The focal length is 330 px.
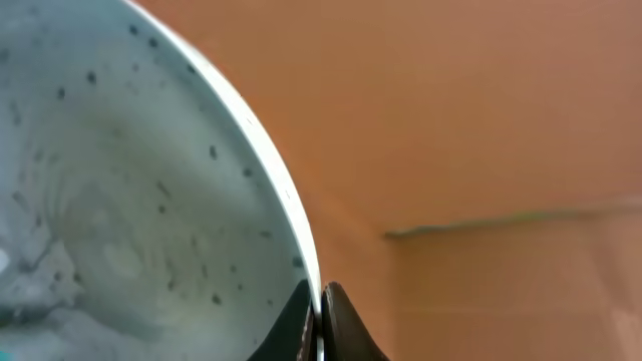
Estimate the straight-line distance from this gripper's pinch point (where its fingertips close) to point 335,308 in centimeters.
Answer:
2.3

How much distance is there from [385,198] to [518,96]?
352 millimetres

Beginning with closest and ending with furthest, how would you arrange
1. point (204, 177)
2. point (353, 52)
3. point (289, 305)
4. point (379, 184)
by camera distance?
point (289, 305) → point (204, 177) → point (353, 52) → point (379, 184)

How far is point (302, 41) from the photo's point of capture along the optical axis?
0.432 m

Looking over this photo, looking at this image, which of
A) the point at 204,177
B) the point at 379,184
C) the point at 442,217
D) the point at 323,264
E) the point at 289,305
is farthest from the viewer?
the point at 442,217

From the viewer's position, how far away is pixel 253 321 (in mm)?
112

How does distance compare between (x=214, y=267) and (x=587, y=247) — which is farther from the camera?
(x=587, y=247)

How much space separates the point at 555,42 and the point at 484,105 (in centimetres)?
12.0

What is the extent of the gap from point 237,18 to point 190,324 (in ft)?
1.282

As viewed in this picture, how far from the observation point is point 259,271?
0.105 meters

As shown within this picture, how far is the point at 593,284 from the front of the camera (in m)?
0.629

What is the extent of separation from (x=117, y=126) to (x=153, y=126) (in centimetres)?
1.7

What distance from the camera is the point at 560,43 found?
1.321 feet

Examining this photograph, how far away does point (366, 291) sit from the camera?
745mm

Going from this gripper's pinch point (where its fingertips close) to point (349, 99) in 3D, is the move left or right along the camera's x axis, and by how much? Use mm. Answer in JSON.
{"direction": "right", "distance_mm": 50}

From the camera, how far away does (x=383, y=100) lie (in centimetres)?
51.0

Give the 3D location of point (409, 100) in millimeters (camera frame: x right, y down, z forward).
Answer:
(142, -122, 505)

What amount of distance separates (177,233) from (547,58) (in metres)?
0.498

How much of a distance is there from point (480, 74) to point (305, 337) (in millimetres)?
485

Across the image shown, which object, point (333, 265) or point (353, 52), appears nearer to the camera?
point (353, 52)

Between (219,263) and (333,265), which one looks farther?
(333,265)

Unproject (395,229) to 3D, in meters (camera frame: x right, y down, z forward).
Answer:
(0.210, 0.135, 0.881)

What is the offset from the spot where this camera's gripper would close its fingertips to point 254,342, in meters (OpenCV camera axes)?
(-0.022, 0.023, 0.019)

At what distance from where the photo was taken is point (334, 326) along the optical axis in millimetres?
66

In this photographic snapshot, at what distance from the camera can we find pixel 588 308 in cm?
61.4

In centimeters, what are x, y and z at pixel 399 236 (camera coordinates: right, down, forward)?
(22.0, 15.3, 87.7)

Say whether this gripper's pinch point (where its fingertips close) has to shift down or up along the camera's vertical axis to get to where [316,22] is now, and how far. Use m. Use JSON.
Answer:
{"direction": "up", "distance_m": 0.231}
